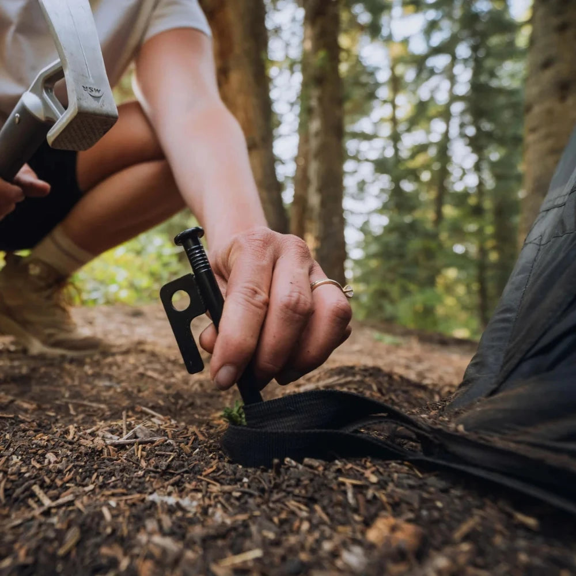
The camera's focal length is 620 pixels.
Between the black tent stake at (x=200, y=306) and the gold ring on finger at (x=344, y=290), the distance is eighty-five millimetres.
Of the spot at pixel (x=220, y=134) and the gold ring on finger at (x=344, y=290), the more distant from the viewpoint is the spot at pixel (x=220, y=134).
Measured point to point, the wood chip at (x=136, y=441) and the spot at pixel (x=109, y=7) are three hundred thirty-nine millimetres apart.
